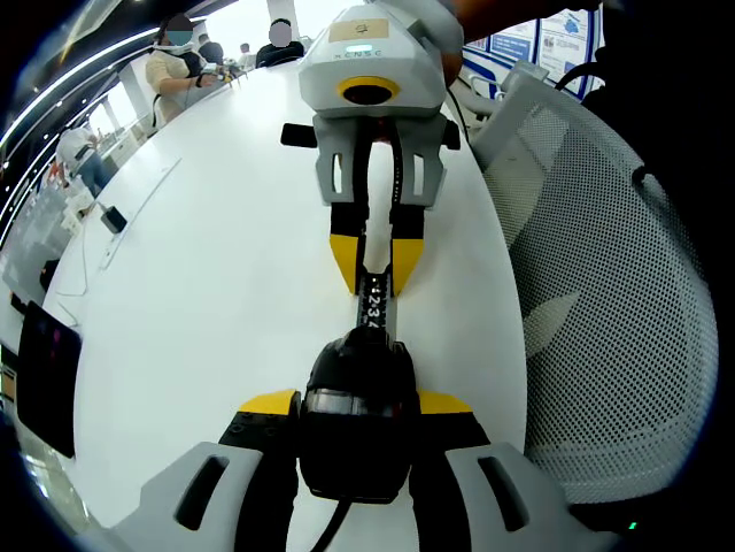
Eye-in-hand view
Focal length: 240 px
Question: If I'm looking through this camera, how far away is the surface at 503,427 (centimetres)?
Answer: 13.5cm

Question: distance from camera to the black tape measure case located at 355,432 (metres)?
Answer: 0.074m

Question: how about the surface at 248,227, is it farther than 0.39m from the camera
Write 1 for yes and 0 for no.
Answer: 0

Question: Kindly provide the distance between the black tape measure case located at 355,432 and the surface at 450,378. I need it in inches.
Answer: 4.3in

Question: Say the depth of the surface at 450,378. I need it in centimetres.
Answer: 15.8cm

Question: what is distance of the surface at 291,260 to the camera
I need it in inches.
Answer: 8.6in

